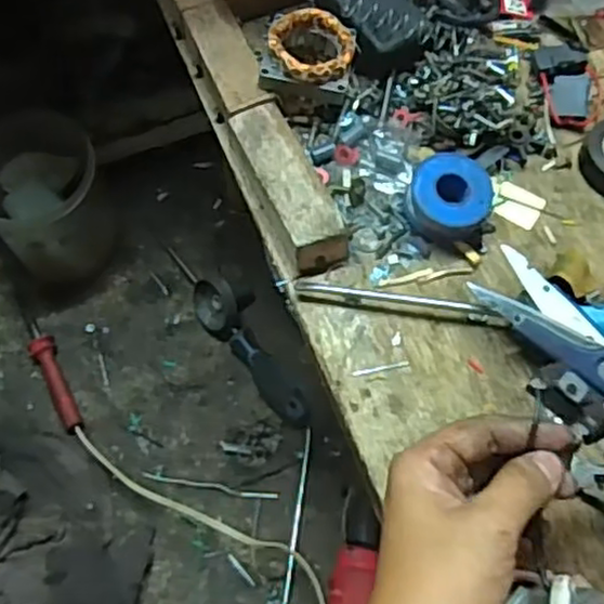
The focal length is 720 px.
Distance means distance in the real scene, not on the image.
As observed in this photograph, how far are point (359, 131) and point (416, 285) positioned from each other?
0.399ft

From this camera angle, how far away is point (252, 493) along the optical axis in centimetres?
77.9

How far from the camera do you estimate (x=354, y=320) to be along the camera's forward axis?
49.9 cm

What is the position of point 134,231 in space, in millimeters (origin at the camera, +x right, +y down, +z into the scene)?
(-207, -89, 876)

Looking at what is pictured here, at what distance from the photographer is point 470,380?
483mm

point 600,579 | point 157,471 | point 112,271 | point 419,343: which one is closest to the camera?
point 600,579

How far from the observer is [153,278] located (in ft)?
2.840

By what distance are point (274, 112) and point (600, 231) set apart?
244 millimetres

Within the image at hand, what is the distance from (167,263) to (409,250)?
42.8cm

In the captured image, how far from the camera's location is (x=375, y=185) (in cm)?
53.3

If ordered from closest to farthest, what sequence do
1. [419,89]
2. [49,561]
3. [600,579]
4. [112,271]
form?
[600,579] → [419,89] → [49,561] → [112,271]

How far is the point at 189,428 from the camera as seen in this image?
80.8 cm

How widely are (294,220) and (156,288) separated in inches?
16.20

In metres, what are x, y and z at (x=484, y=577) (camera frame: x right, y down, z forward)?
(0.070, 0.104, 0.322)

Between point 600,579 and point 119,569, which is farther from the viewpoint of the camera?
point 119,569

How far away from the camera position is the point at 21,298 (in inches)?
33.74

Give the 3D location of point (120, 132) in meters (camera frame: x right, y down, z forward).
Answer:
(-0.228, -0.212, 0.867)

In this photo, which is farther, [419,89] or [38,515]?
[38,515]

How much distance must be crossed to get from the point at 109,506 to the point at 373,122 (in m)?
0.474

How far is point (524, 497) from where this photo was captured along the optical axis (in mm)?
336

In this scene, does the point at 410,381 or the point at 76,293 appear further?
the point at 76,293

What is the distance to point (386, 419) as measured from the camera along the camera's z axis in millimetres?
474

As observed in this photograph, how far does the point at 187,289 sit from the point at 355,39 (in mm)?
426
